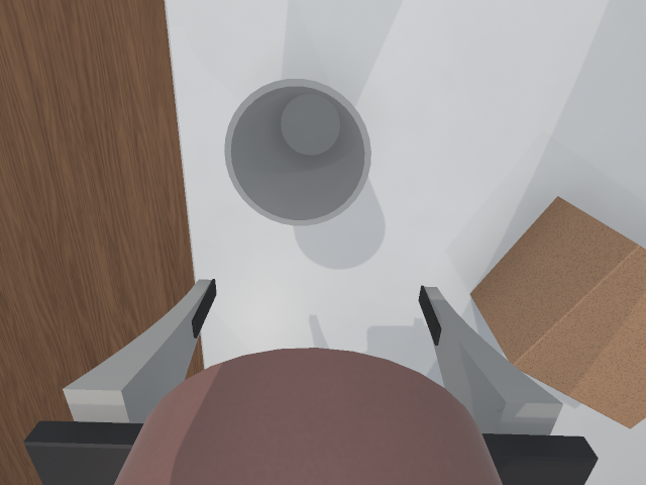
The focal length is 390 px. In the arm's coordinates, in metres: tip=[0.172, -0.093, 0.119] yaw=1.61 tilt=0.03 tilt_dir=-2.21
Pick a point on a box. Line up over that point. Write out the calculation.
Box: at (573, 310)
Where the gripper would land: (326, 178)
Offset right in the image: about 0.151 m
Offset up in the image: about -0.049 m
Image right, in the arm's axes = (cos(yaw), sin(yaw)) = (cos(1.61), sin(1.61)) = (-0.039, 0.999)
Image up, in the arm's axes = (-sin(yaw), cos(yaw)) = (-0.999, -0.039)
Move = offset right * image right + offset up * image up = 0.151 * (-0.039, 0.999) + (-0.049) * (-0.999, -0.039) = (0.043, 0.153) m
Target = tip + move = (0.172, -0.093) + (0.043, 0.153) = (0.215, 0.060) m
Length of the move = sqrt(0.043^2 + 0.153^2) = 0.159 m
Already lined up (within 0.02 m)? 0.159 >= 0.02, so no
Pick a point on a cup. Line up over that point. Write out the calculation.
Cup: at (298, 152)
Where the gripper would land: (326, 178)
Offset right in the image: about -0.020 m
Offset up in the image: about 0.021 m
Image right, in the arm's axes = (cos(yaw), sin(yaw)) = (cos(1.61), sin(1.61)) = (-0.039, 0.999)
Image up, in the arm's axes = (-sin(yaw), cos(yaw)) = (-0.999, -0.039)
Move = offset right * image right + offset up * image up = -0.020 * (-0.039, 0.999) + 0.021 * (-0.999, -0.039) = (-0.020, -0.021) m
Target = tip + move = (0.172, -0.093) + (-0.020, -0.021) = (0.152, -0.114) m
Length of the move = sqrt((-0.020)^2 + (-0.021)^2) = 0.029 m
Already lined up (within 0.02 m)? 0.029 >= 0.02, so no
